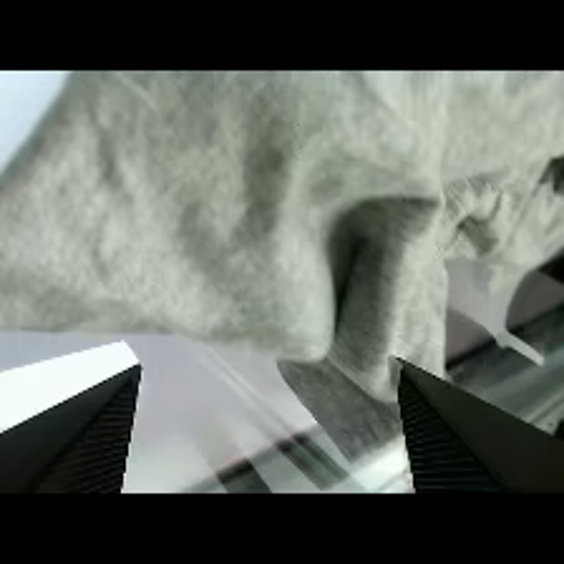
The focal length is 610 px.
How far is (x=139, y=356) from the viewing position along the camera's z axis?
0.817ft

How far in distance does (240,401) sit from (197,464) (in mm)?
41

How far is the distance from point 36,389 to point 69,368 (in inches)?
0.53

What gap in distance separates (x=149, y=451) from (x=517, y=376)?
0.374 metres

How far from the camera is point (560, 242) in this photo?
1.657ft

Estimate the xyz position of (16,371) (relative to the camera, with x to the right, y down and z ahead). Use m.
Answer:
(-0.087, 0.028, 0.212)

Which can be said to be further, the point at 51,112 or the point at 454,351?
the point at 454,351

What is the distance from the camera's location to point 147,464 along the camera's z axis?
0.289 metres

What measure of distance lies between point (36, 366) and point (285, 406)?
0.551 ft

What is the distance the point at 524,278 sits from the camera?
1.638 ft

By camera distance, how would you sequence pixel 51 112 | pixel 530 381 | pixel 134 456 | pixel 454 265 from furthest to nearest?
pixel 530 381
pixel 454 265
pixel 134 456
pixel 51 112

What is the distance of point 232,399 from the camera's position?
0.310m

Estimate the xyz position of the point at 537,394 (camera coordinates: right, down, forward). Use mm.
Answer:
(282, 105, 622)

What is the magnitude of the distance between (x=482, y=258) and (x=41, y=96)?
33.2 centimetres

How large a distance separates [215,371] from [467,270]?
214 mm

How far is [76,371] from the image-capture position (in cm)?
23.1

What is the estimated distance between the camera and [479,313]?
472 mm

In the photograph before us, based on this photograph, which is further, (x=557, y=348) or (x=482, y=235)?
(x=557, y=348)

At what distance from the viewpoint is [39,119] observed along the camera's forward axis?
0.169m

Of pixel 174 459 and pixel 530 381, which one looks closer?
pixel 174 459

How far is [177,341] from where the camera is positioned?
26.0cm

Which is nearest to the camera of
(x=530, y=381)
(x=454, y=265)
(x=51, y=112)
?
(x=51, y=112)

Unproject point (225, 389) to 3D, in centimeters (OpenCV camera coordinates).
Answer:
(-1.9, 4.8, 30.0)
